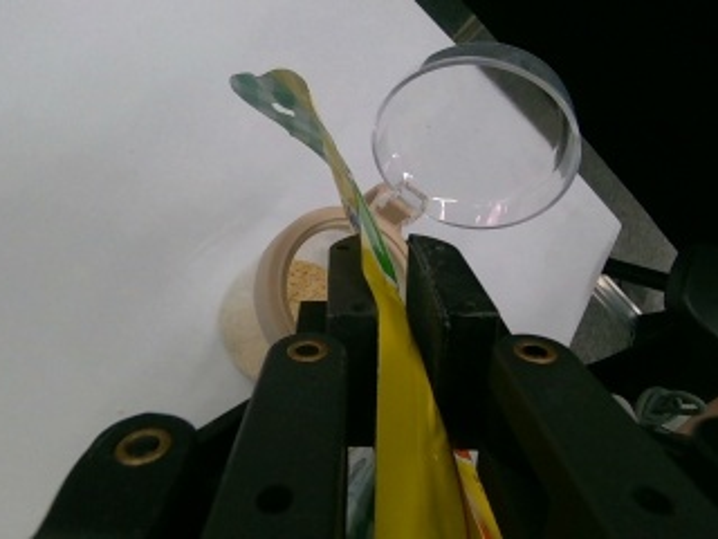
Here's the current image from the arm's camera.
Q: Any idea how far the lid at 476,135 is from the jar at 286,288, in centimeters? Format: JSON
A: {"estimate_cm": 10.0}
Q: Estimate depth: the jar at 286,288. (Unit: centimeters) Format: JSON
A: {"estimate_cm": 20.2}
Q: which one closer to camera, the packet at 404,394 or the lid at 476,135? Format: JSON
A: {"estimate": "packet"}
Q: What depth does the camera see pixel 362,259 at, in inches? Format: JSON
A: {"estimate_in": 4.3}
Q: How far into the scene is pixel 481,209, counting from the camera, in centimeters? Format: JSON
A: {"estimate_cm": 21.6}
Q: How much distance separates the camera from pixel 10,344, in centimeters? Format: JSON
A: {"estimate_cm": 22.7}
